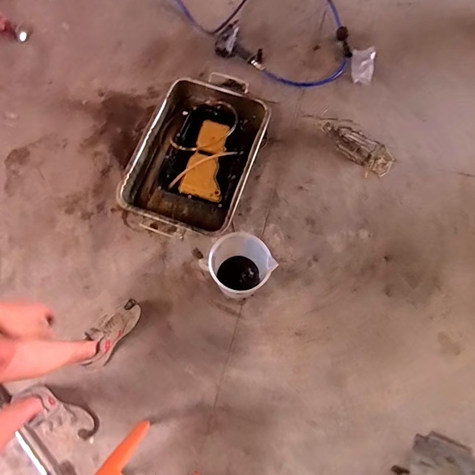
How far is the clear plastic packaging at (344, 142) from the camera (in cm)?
144.1
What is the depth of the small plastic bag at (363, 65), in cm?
155.6
